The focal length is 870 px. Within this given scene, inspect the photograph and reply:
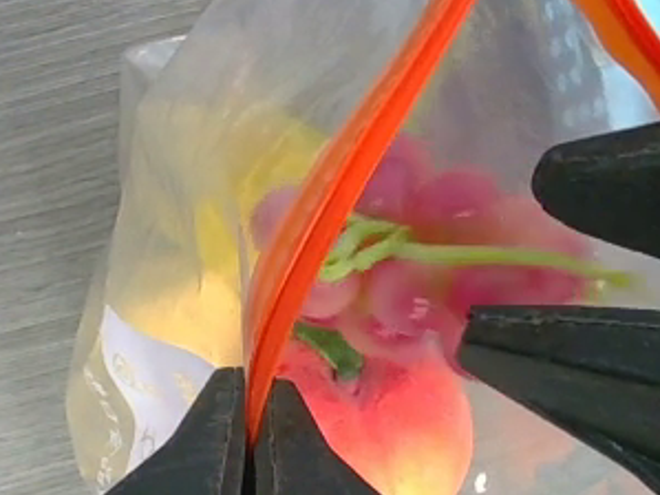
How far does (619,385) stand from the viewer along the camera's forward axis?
10.3 cm

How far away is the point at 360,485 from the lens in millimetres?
95

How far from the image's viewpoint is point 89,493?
1.190 feet

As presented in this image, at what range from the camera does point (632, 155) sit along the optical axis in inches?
4.71

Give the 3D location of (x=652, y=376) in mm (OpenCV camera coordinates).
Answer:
(36, 14, 99)

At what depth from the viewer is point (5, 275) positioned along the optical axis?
35.6cm

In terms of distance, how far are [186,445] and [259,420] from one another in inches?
0.59

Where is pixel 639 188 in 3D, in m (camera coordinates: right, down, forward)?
(0.042, -0.008, 0.123)

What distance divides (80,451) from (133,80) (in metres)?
0.159

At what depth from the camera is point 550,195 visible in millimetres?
135

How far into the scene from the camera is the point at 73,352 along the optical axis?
13.96 inches

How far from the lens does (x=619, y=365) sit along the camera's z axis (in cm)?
10.2

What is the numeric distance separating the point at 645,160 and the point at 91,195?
0.283m

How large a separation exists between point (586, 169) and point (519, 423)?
0.945 feet

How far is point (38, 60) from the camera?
14.09 inches

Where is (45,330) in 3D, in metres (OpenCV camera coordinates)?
(-0.121, 0.035, 0.359)
